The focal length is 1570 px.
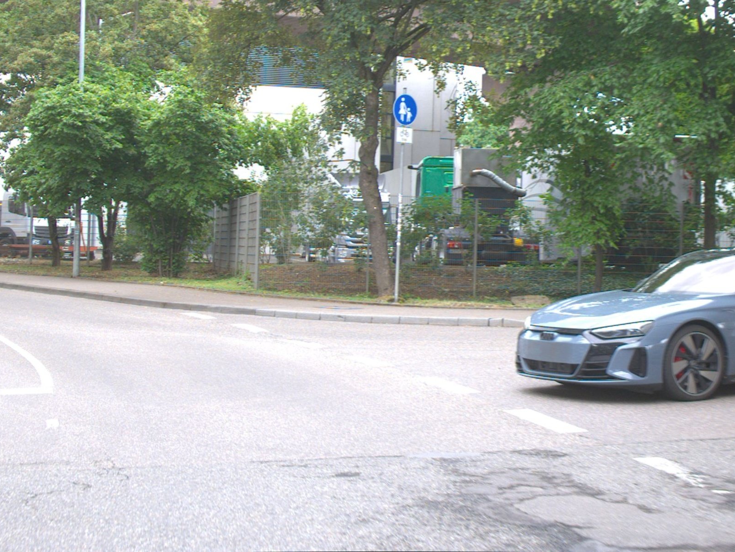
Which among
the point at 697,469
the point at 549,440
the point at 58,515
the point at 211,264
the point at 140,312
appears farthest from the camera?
the point at 211,264

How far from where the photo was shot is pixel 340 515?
28.6 feet

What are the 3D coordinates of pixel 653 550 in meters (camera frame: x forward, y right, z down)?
(7.76, 1.41, 1.34)

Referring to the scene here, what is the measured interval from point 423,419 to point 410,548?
18.0 ft

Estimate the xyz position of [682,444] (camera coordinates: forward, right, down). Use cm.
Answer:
(1176, 236, 125)

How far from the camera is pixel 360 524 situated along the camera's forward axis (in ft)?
27.8

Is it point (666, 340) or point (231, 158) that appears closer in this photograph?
point (666, 340)

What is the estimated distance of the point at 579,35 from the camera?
3093 centimetres

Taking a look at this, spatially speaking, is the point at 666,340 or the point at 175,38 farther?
the point at 175,38

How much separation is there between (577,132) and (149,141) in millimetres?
14176

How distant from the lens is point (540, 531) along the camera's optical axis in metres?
8.34

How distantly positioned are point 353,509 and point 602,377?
5.89 meters

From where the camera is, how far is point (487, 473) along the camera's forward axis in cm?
1036

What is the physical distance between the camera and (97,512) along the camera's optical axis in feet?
29.0

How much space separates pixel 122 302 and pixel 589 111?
10.2 metres

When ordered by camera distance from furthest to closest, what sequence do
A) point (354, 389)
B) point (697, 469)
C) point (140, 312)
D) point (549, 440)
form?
point (140, 312), point (354, 389), point (549, 440), point (697, 469)

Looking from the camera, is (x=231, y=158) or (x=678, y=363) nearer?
(x=678, y=363)

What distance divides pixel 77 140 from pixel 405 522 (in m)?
31.1

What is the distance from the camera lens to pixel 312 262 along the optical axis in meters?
38.3

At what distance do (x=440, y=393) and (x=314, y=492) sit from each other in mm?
5987

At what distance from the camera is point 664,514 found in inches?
347

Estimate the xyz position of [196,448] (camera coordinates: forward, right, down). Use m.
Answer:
(11.78, -1.27, 1.28)

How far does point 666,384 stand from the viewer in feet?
46.2
